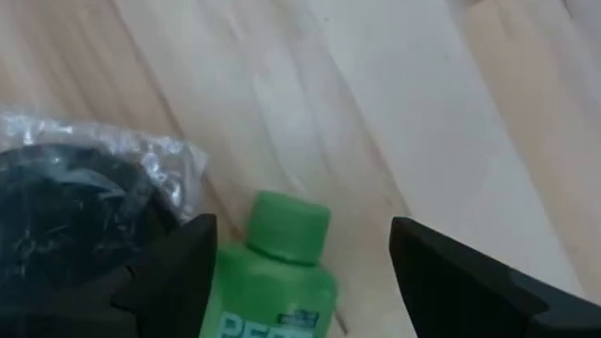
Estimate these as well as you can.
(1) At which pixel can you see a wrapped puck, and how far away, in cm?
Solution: (12, 236), 10.8 centimeters
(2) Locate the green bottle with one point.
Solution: (269, 298)
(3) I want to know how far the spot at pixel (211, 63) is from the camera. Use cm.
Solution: About 12.5 centimeters from the camera.
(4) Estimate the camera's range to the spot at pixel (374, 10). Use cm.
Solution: Its depth is about 13.5 centimeters.
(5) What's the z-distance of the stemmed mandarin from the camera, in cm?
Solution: I don't see any stemmed mandarin in this image.
